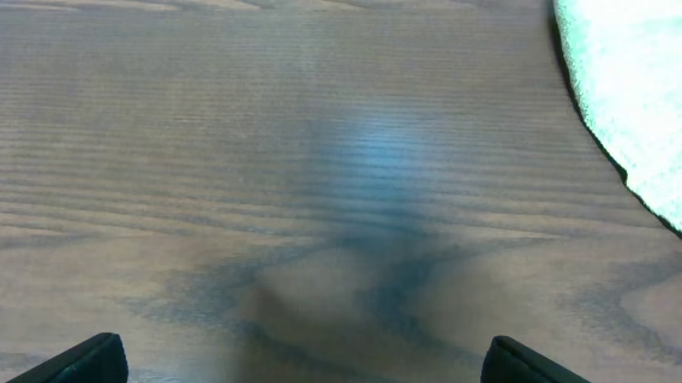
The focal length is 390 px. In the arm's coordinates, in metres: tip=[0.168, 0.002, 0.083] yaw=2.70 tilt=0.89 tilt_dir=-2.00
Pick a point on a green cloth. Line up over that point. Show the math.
Green cloth: at (622, 34)
Going straight down, the gripper lands at: (300, 376)
Offset right in the image ≈ 0.210 m
Offset up in the image ≈ 0.209 m
Image right, in the arm's axes = (cos(yaw), sin(yaw)) = (cos(2.70), sin(2.70)) = (-0.904, 0.427)
Image up, in the arm's axes = (-sin(yaw), cos(yaw)) = (-0.427, -0.904)
Move = offset right * image right + offset up * image up = 0.210 * (-0.904, 0.427) + 0.209 * (-0.427, -0.904) = (-0.279, -0.099) m
New position = tip + move = (0.168, 0.002) + (-0.279, -0.099) = (-0.111, -0.097) m
Distance to move = sqrt((-0.279)^2 + (-0.099)^2) = 0.296 m
Already lined up (within 0.02 m)? 0.296 >= 0.02, so no
